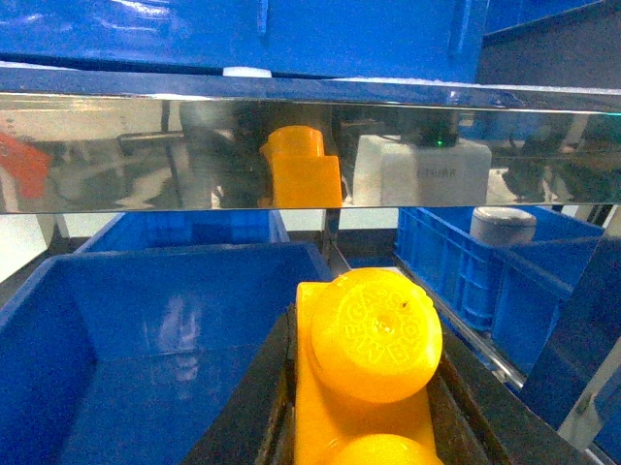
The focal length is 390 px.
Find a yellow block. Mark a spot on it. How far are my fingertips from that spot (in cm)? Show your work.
Where the fingertips would meet: at (353, 329), depth ~ 10.0 cm
Yellow block: at (370, 331), depth ~ 7.1 cm
Ahead = object depth - fingertip depth = 7.1 - 10.0 = -2.9 cm
Right of the fingertips ~ 0.1 cm
Down from the fingertips ~ -0.6 cm
Straight-line distance = sqrt(ahead**2 + right**2 + down**2) = sqrt((-2.9)**2 + 0.1**2 + (-0.6)**2) = 3.0 cm
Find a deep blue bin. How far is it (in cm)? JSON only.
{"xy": [146, 230], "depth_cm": 93.2}
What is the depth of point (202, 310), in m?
0.577
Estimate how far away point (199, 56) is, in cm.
17.9
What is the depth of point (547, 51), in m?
0.283
